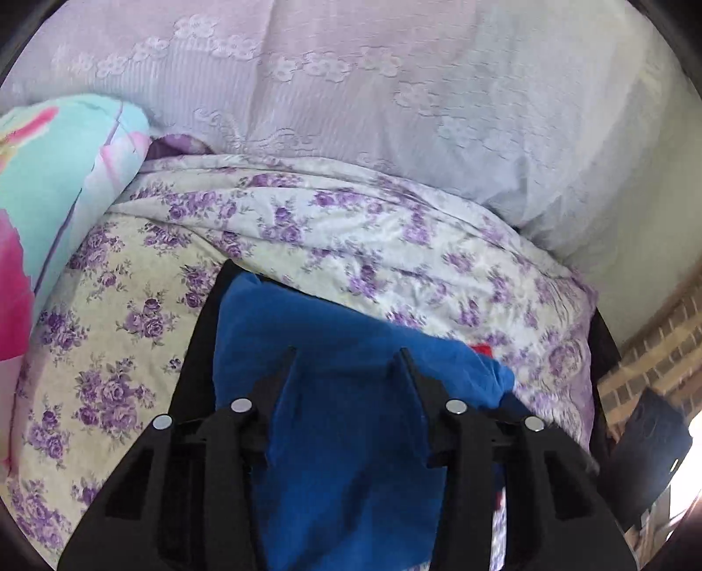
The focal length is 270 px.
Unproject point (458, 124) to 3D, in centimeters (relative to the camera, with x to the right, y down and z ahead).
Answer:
(13.2, -19.6, 25.8)

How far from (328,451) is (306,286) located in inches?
6.87

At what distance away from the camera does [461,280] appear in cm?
32.8

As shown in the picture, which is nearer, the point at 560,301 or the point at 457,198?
the point at 457,198

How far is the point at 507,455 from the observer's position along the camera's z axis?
62 mm

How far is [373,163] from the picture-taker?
1.004 ft

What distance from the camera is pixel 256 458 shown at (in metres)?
0.063

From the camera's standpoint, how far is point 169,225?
0.245m

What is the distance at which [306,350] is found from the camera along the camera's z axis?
0.403 feet

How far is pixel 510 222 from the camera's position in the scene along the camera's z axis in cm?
39.7

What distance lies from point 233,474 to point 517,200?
45.6cm

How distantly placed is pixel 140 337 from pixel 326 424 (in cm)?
20.2

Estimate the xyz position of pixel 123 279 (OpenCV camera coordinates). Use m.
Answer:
(-0.226, -0.010, 0.202)

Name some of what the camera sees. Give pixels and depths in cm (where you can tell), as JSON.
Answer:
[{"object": "blue fleece pants", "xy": [342, 352], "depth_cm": 12.5}, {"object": "black garment", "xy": [200, 347]}]

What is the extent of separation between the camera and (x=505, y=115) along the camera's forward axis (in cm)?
24.0

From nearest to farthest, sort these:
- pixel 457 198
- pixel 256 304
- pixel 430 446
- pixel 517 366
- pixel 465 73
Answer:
pixel 430 446 < pixel 256 304 < pixel 465 73 < pixel 457 198 < pixel 517 366

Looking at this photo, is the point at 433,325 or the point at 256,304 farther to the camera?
the point at 433,325

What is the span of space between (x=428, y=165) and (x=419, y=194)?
0.041 m
